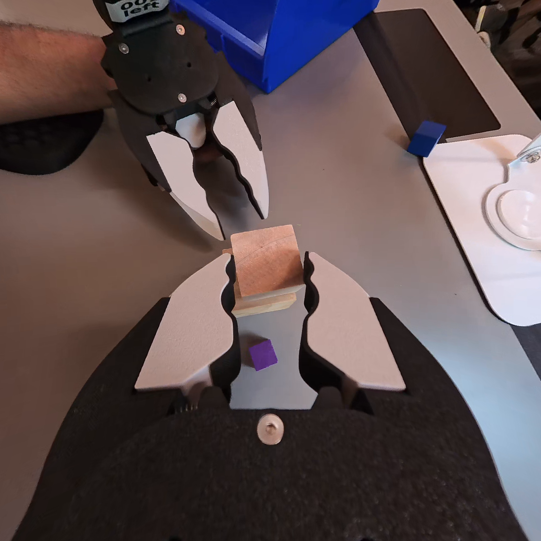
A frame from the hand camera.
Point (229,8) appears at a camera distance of 341 mm.
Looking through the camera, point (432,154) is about 281 mm away.
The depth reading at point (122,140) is 266 mm.
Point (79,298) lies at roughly 213 mm from the camera.
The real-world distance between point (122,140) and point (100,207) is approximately 90 mm.
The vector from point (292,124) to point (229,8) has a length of 234 mm.
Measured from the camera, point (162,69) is 157 mm away.
